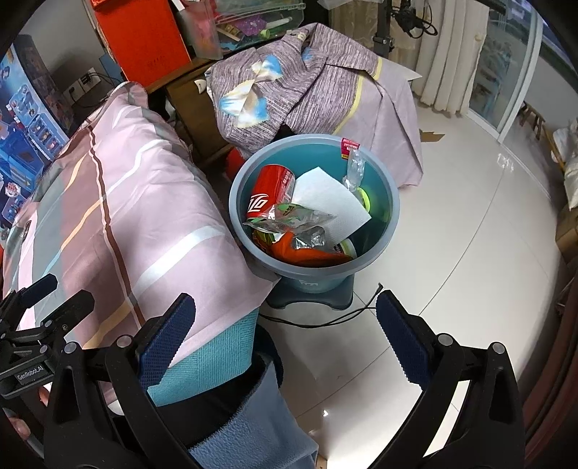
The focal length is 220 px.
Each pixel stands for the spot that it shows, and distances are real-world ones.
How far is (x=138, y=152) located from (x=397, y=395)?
2.753ft

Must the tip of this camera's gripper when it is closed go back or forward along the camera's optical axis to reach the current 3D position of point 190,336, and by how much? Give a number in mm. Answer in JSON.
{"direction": "forward", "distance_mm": 27}

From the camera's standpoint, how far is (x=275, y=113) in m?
0.325

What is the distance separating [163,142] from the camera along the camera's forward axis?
0.919ft

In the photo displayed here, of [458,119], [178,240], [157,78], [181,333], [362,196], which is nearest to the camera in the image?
[181,333]

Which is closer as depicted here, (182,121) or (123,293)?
(123,293)

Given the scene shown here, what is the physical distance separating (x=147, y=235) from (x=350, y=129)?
38.3 centimetres

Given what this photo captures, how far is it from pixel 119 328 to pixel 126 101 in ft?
1.663

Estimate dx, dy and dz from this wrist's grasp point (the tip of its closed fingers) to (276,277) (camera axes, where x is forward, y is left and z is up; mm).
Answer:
(120, 11, -15)

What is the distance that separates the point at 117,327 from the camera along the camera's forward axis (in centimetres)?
17.0

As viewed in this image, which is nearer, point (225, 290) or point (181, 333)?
point (181, 333)

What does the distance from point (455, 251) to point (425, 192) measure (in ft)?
0.872

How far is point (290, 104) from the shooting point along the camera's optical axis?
318 millimetres

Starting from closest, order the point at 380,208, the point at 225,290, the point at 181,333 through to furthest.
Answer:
the point at 181,333, the point at 225,290, the point at 380,208

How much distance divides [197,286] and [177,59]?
2.231 ft

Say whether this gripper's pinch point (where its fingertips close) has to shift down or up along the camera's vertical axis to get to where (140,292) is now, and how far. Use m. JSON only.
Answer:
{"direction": "down", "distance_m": 0.023}

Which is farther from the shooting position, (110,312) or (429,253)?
(429,253)

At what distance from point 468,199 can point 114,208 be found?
3.688ft

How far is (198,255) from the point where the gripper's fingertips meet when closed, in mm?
104

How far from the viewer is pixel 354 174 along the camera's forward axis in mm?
324

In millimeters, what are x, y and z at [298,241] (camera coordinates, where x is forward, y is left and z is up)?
(264, -16, -11)

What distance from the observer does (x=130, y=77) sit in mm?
401

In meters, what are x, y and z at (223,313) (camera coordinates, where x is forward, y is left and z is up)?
(0.166, 0.050, -0.065)

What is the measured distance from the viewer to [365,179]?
330mm

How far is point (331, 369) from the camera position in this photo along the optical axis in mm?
537

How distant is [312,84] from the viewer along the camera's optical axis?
33.9cm

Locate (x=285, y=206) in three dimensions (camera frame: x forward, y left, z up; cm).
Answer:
(27.7, 0.0, 3.2)
